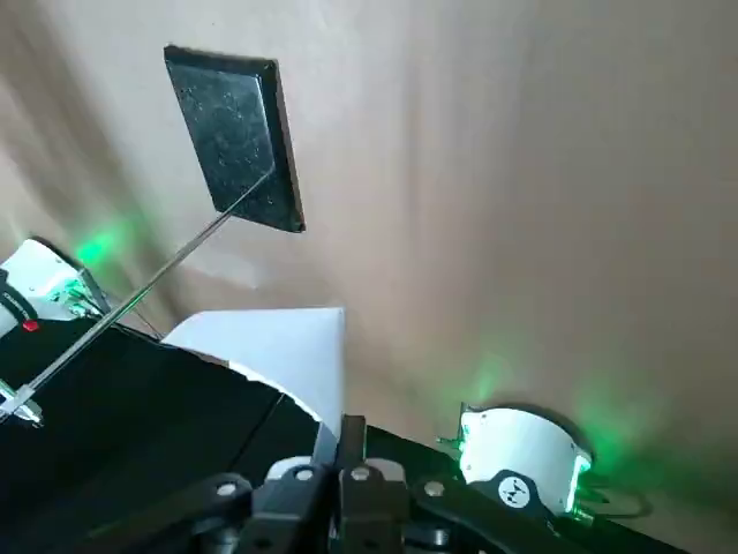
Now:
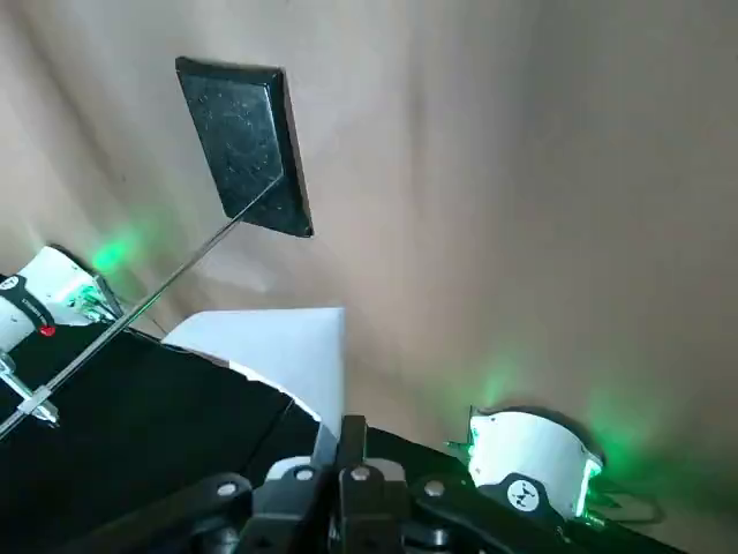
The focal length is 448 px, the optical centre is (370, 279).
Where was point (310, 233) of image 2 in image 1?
[302, 229]
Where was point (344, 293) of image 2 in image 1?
[336, 291]
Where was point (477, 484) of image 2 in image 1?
[468, 480]
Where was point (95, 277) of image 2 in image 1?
[80, 271]
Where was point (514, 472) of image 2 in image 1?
[505, 469]
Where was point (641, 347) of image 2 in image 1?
[633, 346]
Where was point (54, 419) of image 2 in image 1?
[38, 419]
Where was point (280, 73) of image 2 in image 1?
[273, 65]
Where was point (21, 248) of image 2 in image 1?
[3, 241]
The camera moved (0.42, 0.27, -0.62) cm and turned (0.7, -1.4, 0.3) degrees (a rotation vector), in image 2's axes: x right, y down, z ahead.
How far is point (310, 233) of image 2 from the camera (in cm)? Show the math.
Match in image 1: (302, 229)
Lens distortion: small
Without the rotation = (302, 229) rotated by (-0.7, 1.4, -0.3) degrees = (313, 235)
Parallax in x = 313 − 310 = 3 px, too small to triangulate
Depth by eye ≈ 58.0 cm
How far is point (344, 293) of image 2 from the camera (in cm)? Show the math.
Match in image 1: (336, 291)
Lens distortion: small
Without the rotation = (336, 291) rotated by (-0.7, 1.4, -0.3) degrees = (347, 297)
Parallax in y = 297 − 293 = 4 px, too small to triangulate
Depth by eye ≈ 63.9 cm
